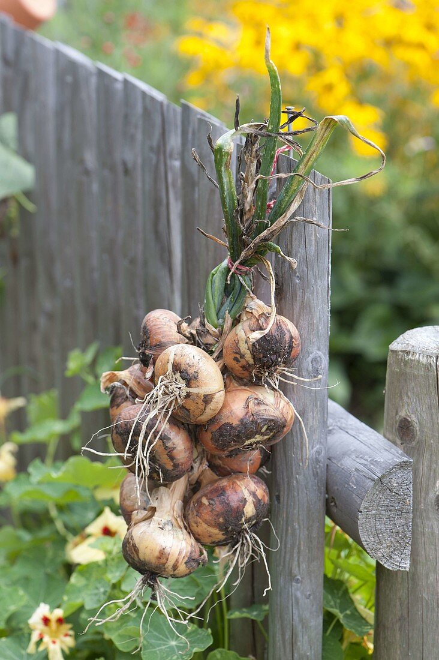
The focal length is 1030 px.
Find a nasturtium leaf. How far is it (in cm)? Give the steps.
Pixel: (80, 473)
Edges: (29, 470), (125, 474)
Apparent size = √((125 − 29)² + (474 − 470)²) = 96 px
Real size ≈ 8.9 cm
Distance from the camera = focal length × real size ÷ apparent size = 1030 × 8.9 ÷ 96 = 95.5 cm
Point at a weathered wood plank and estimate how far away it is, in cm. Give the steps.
Pixel: (76, 212)
Edges: (72, 50), (86, 440)
Apparent size = √((86 − 72)² + (440 − 50)²) = 390 px
Real size ≈ 46.5 cm
Distance from the camera = focal length × real size ÷ apparent size = 1030 × 46.5 ÷ 390 = 122.8 cm
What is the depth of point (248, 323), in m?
0.70
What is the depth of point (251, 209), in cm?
70.3
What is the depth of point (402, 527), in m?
0.75
